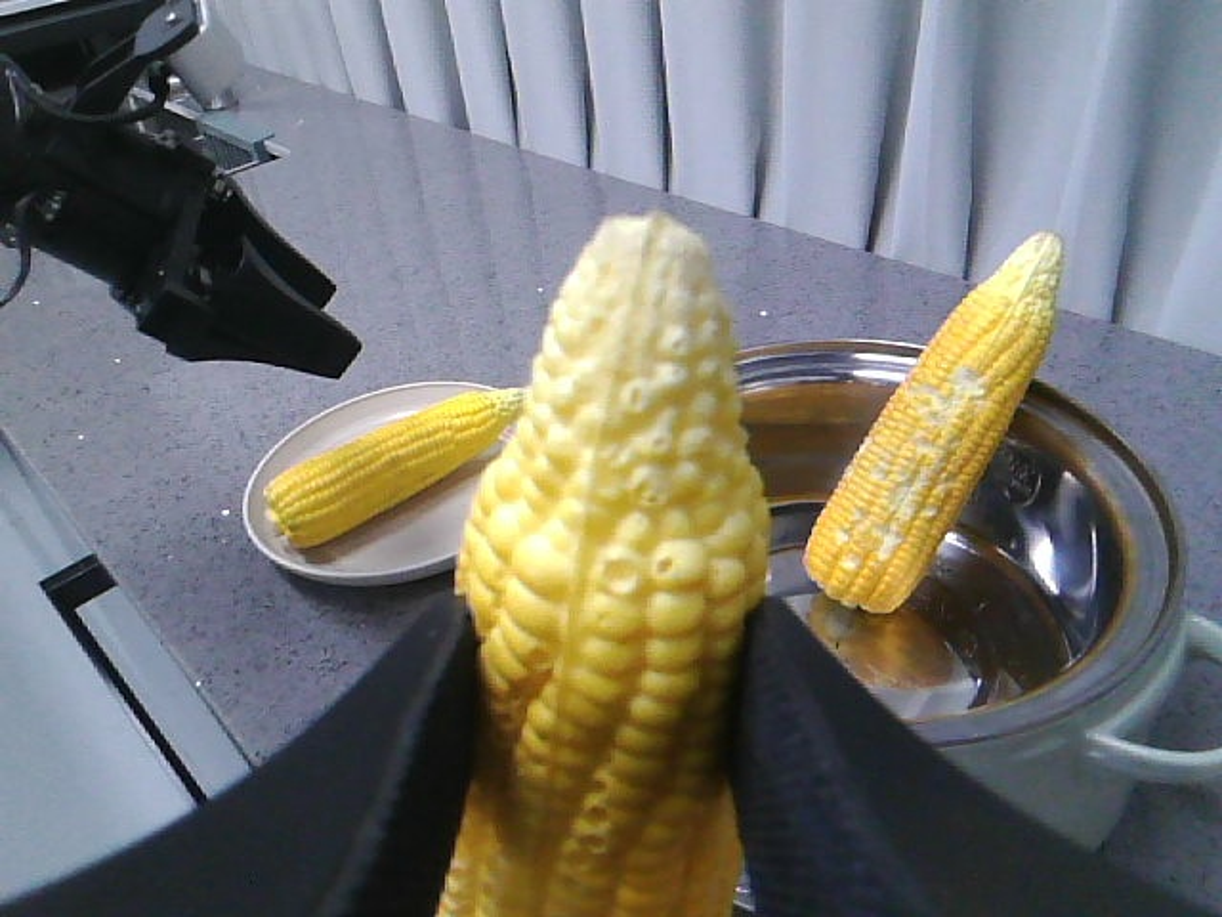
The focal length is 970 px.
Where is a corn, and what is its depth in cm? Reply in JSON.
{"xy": [913, 472], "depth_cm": 40.8}
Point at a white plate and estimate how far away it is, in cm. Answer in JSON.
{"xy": [409, 543], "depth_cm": 58.7}
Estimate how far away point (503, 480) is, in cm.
11.2
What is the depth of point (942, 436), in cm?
40.3
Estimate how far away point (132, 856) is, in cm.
6.6
